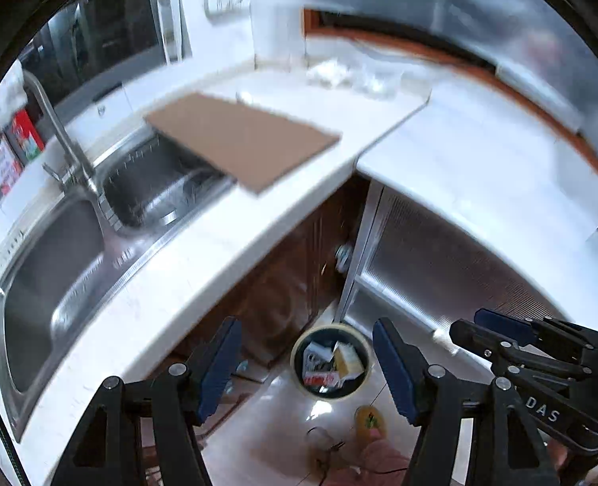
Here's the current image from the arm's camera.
<question>Compared with the white counter at <210, 245>, is the spot at pixel <461, 166> closer to the camera? Write 1 for yes and 0 for no.</question>
<answer>0</answer>
<question>Is the yellow slipper at <369, 422> nearer to the camera than the brown cardboard sheet at <242, 139>, or the other way round? Reply in plain English.</question>
<answer>That's the brown cardboard sheet.</answer>
<question>How far off is the round trash bin at <331, 362> from whoever took this picture in meters? Reply in plain English.</question>
<answer>Roughly 0.715 m.</answer>
<question>Between the spot at pixel <363, 255> and the spot at pixel <160, 340>, what's closest to the camera? Reply in plain English.</question>
<answer>Looks like the spot at pixel <160, 340>.</answer>
<question>Measure the white counter at <210, 245> to the spot at pixel <187, 283>, straight line. Use meters. Reply in plain English.</question>
<answer>That's roughly 0.048 m.</answer>
<question>The spot at pixel <187, 283> vs the spot at pixel <213, 138>: is the first one farther from the camera? Write 1 for yes and 0 for no.</question>
<answer>0</answer>
